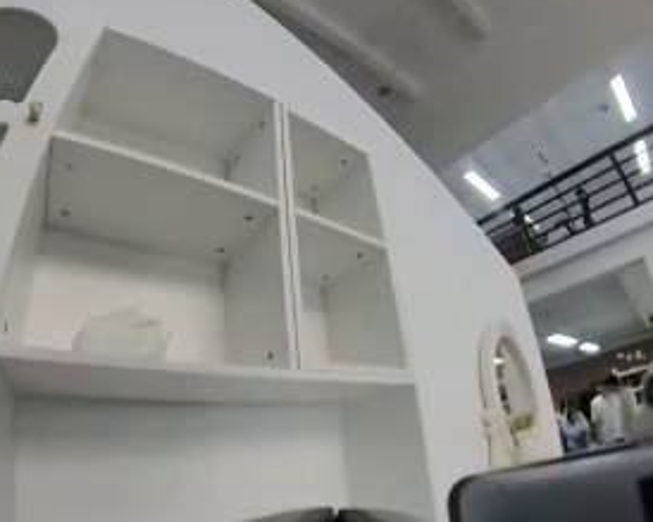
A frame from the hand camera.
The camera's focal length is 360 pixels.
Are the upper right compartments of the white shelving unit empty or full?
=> The upper right compartments look empty.
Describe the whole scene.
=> A white shelving unit with several compartments fills the left side of the view, with a pale, translucent item sitting on one shelf. To the right are an oval white-framed mirror and people in the background. Above them is an upper level with a dark railing and bright ceiling lights.
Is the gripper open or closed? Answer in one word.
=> Closed
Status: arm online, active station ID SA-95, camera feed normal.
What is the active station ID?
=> SA-95
Distance of the spot located at column 125, row 337 from the lens?
=> 39.5 cm.
